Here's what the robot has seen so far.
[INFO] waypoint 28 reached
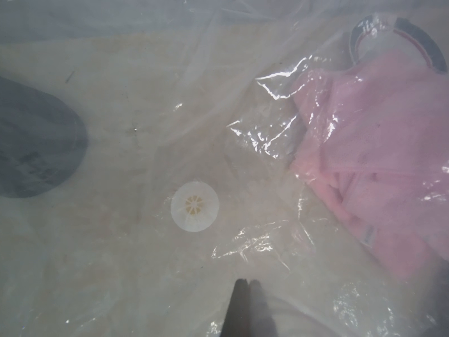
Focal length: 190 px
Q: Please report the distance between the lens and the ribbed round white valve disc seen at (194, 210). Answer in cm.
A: 22.6
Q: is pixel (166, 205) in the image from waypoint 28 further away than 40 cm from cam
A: no
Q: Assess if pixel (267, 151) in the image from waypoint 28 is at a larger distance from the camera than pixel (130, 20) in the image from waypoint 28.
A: no
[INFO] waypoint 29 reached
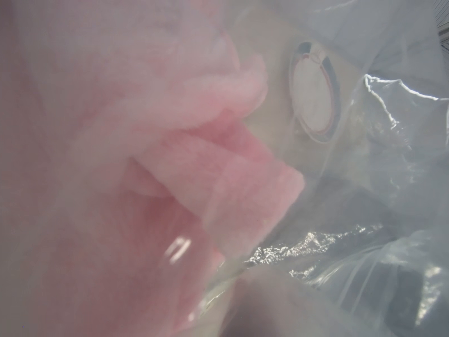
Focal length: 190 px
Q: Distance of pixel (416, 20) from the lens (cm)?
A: 40.8
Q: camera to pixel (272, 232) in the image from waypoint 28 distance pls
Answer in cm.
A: 22.1
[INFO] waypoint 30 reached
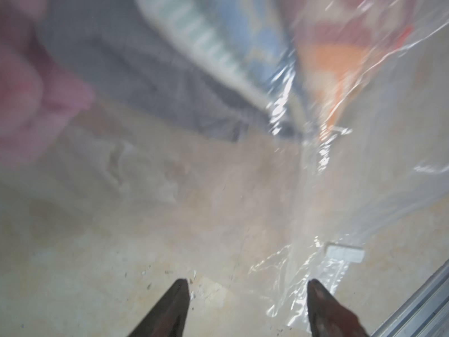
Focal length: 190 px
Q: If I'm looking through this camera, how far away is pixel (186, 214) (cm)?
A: 18.6
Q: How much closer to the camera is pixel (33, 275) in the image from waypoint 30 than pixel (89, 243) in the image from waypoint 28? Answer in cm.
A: 4.7
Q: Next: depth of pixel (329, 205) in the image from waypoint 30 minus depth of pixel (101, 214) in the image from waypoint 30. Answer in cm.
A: 3.9
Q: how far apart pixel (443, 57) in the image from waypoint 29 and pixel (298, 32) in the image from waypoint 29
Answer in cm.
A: 42.1
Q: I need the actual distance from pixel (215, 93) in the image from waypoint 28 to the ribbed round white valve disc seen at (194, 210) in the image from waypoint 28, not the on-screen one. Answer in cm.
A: 15.3
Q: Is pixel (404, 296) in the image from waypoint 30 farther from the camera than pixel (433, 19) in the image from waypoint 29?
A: no
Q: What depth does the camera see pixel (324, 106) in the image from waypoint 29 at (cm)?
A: 38.0
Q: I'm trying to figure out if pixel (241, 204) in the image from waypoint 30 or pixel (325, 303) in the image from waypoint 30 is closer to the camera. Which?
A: pixel (325, 303) in the image from waypoint 30
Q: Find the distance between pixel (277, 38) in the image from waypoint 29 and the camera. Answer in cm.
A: 31.4
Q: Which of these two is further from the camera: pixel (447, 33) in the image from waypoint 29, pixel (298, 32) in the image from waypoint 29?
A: pixel (447, 33) in the image from waypoint 29
